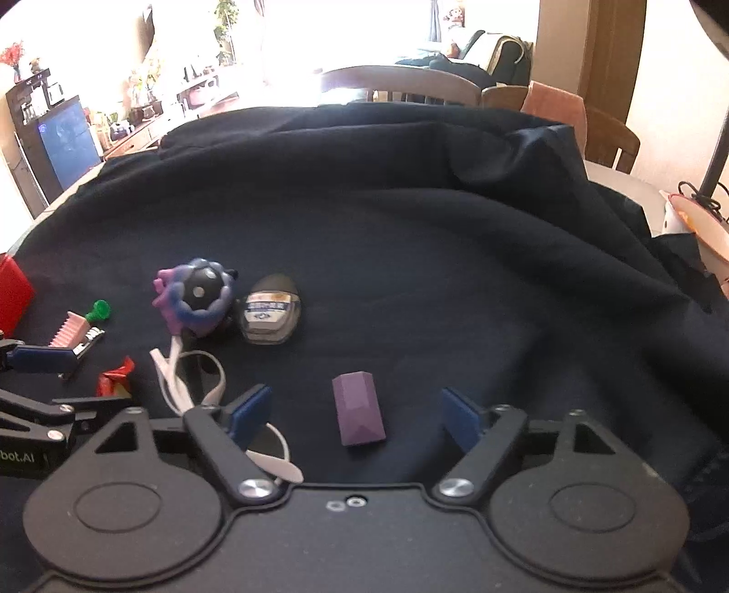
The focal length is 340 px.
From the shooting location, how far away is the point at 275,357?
0.658 ft

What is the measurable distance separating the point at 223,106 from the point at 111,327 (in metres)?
4.15

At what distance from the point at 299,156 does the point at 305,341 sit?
7.35 inches

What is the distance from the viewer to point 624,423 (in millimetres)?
146

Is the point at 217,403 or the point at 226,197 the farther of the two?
the point at 226,197

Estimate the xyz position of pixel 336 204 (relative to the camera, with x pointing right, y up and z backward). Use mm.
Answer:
(-20, 94, -291)

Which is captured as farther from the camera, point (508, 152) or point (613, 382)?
point (508, 152)

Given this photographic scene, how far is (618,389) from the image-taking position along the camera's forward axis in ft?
0.52

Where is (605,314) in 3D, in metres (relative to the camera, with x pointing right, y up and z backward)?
(0.157, -0.002, -0.175)

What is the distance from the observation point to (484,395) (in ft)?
0.55

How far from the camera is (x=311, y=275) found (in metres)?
0.24

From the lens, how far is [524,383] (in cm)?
17.6

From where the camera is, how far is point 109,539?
0.111 feet

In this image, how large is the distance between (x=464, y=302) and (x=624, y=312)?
11.1cm

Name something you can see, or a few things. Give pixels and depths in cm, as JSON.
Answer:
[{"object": "purple block", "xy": [357, 413], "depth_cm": 16.4}]

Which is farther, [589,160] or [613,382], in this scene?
[589,160]

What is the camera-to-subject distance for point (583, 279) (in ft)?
0.61

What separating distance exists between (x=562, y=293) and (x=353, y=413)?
6.02 inches
